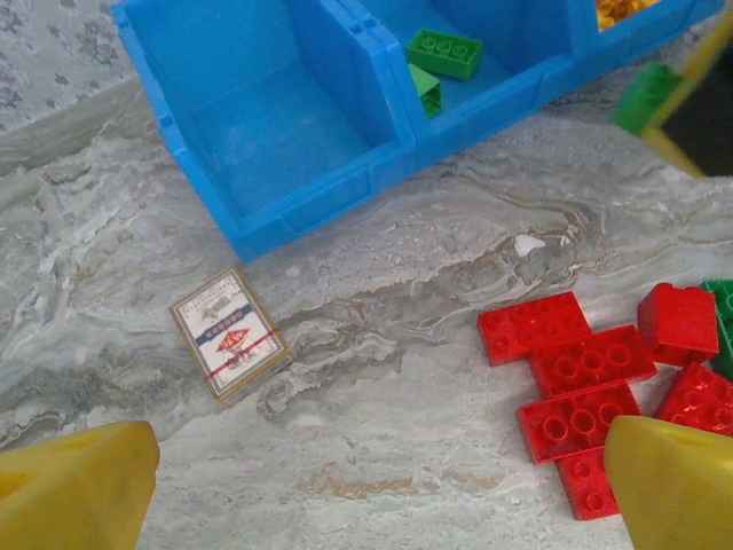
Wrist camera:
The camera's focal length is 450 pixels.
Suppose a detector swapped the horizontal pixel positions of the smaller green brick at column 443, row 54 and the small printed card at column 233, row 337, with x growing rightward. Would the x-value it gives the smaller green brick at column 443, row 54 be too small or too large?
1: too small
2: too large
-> 1
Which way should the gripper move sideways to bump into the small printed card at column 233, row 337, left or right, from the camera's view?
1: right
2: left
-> 2
